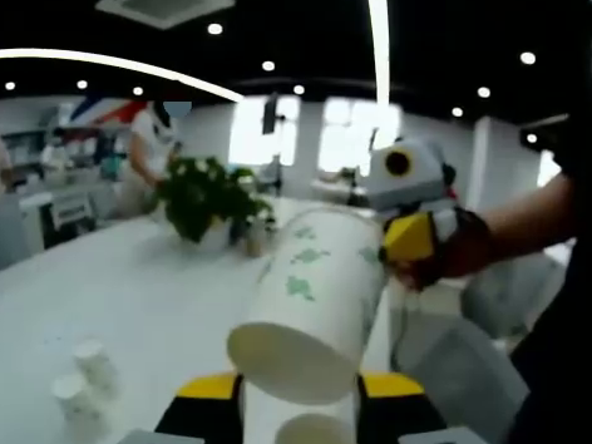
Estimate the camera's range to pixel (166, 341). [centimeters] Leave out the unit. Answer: 40.2
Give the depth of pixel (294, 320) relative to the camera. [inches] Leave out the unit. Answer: 3.3
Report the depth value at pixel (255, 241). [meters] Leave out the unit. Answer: 0.830
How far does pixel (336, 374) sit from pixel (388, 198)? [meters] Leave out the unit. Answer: 0.193
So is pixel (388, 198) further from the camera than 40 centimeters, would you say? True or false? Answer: False.
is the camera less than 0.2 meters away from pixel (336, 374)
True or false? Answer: True.
